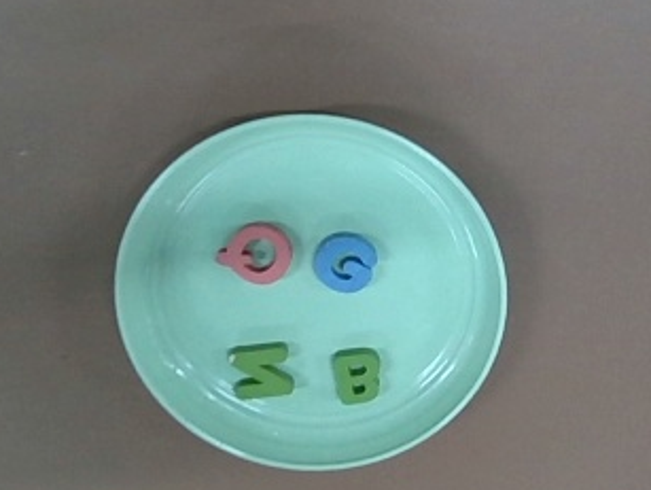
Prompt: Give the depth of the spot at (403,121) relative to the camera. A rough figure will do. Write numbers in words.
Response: forty-one centimetres

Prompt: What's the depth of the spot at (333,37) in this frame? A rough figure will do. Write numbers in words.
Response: forty centimetres

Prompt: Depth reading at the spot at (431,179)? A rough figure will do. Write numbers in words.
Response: forty-one centimetres

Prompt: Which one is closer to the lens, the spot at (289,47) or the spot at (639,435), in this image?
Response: the spot at (289,47)

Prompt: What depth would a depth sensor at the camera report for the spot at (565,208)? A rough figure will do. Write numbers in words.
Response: forty-two centimetres

